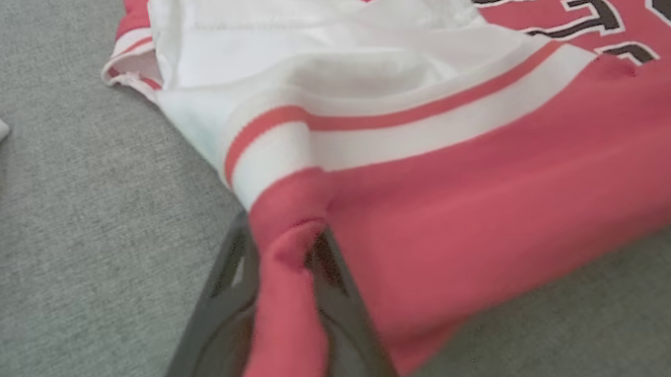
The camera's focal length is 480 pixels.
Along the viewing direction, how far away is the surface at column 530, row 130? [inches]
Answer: 5.4 inches
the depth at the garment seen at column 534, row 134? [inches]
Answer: 5.4 inches
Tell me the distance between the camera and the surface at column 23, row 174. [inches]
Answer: 5.9 inches
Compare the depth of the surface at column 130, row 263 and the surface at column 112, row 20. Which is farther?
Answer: the surface at column 112, row 20
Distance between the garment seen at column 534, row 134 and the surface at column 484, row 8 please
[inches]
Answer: 3.4 inches
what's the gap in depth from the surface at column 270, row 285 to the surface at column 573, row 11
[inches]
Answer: 4.9 inches
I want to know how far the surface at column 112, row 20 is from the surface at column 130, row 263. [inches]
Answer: 5.0 inches
